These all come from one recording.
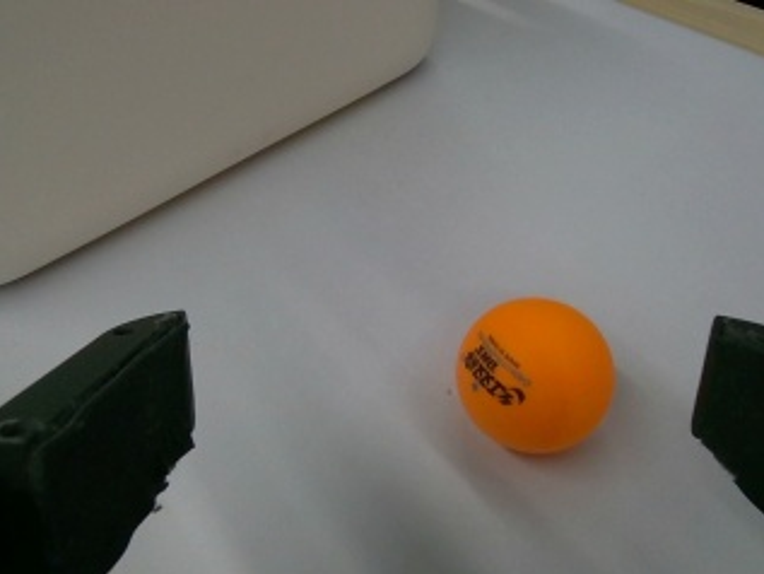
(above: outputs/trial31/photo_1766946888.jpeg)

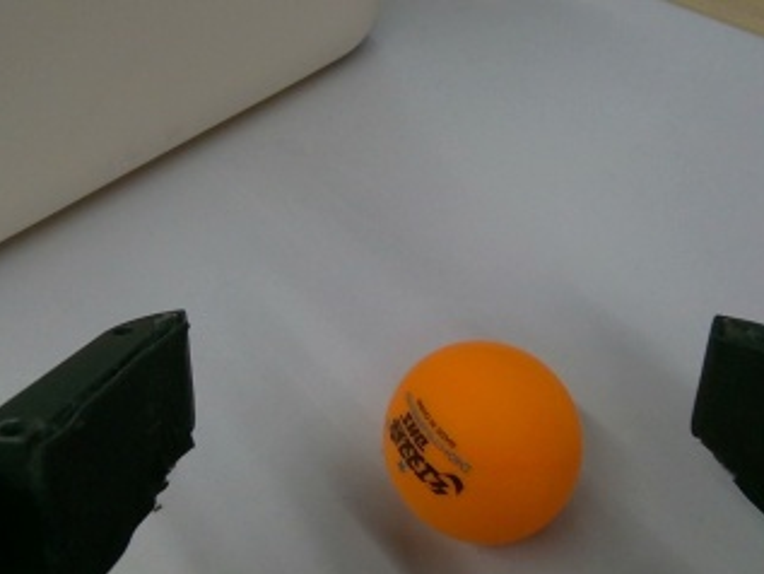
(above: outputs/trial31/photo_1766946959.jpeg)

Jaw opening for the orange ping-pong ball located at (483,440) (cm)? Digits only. 3.8
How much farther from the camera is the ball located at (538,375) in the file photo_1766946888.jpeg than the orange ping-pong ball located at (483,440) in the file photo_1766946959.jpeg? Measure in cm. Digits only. 2.9
